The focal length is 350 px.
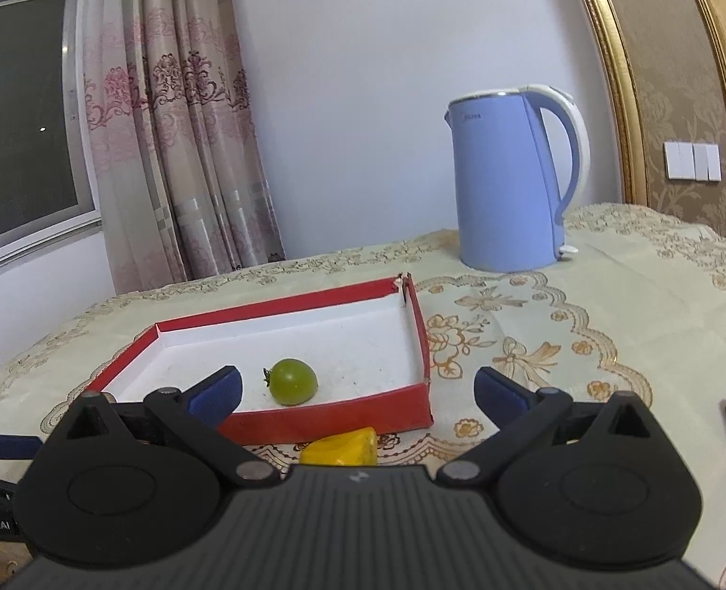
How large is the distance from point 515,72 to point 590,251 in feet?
2.353

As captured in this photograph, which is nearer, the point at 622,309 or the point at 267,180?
the point at 622,309

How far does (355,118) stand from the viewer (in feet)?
3.774

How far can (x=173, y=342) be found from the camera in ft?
1.302

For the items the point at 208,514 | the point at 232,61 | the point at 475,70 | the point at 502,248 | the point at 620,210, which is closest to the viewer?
the point at 208,514

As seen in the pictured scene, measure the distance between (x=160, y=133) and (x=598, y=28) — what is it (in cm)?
124.7

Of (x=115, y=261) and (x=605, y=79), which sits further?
(x=115, y=261)

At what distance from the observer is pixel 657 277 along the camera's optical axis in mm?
302

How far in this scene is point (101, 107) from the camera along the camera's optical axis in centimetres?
73.5

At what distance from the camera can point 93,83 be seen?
0.697m

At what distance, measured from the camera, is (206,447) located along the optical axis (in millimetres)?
63

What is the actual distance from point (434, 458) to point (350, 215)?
3.901 feet

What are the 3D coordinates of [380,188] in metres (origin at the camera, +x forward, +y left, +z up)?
(1.221, -0.065, 0.381)

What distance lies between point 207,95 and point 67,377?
104.0 cm

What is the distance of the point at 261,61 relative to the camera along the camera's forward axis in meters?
1.162

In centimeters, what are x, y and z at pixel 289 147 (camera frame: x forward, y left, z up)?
(127.9, 28.7, 57.6)

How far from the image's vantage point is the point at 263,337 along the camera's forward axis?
1.223ft
